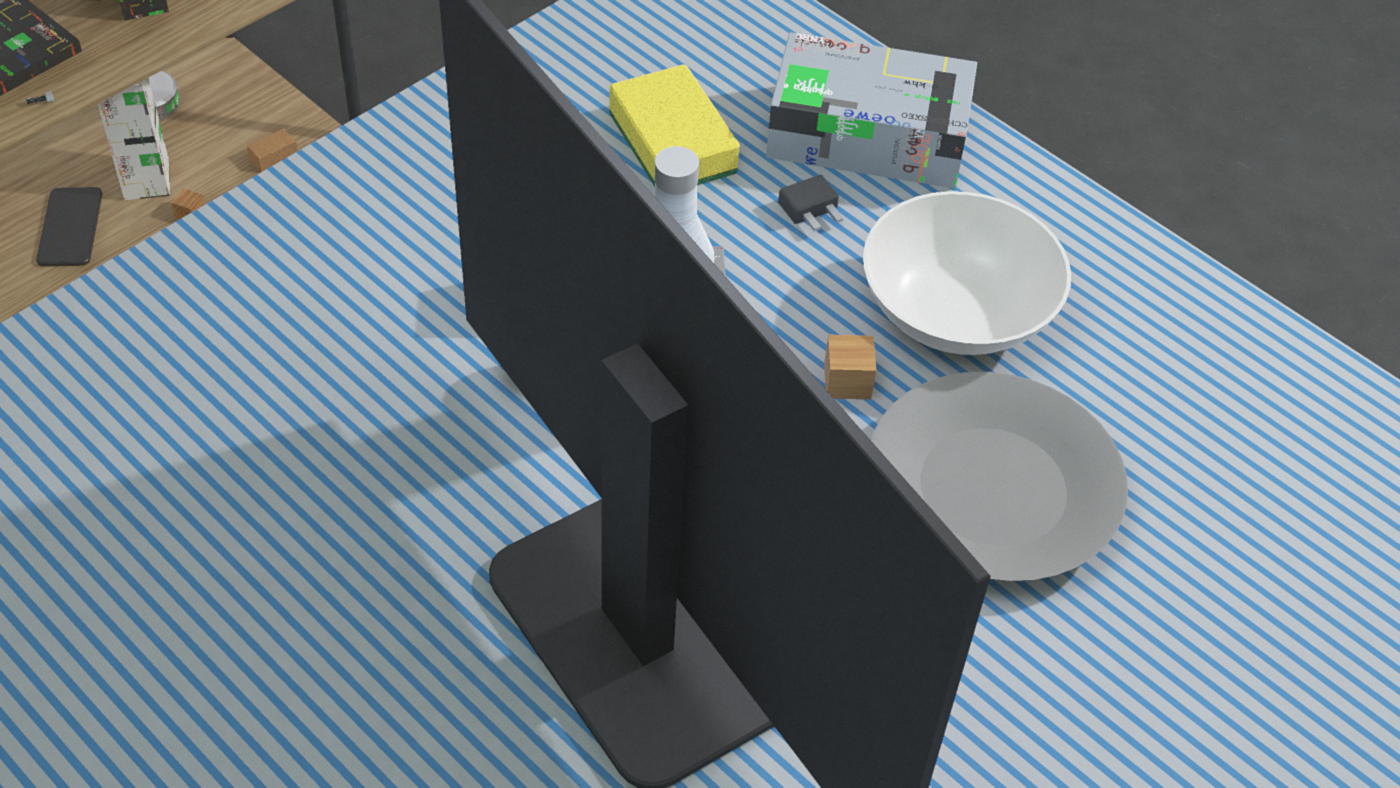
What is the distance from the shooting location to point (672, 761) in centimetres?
122.6

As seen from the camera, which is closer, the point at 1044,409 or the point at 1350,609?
the point at 1350,609

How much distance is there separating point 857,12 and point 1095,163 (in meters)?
0.474

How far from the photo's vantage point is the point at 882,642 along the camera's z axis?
980 millimetres

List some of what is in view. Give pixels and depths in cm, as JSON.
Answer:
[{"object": "plate", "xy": [1009, 470], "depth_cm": 139.9}, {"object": "plug", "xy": [810, 201], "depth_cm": 155.1}]

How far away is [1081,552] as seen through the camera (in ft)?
4.381

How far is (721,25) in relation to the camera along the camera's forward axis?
1719mm

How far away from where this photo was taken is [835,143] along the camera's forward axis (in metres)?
1.581

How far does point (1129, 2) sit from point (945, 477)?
6.001 feet

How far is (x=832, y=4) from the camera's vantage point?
2.969 meters

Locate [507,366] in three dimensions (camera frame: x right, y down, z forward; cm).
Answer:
(-13.9, -2.0, 134.2)

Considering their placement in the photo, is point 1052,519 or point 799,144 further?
point 799,144

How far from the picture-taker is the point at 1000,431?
4.667 feet

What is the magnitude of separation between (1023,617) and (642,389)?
39.4 centimetres

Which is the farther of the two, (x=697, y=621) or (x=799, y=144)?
(x=799, y=144)

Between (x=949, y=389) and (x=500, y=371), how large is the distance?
1.143ft

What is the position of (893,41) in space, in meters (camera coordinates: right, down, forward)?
(0.305, -0.555, 2.918)

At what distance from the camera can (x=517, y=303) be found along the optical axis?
4.146 feet
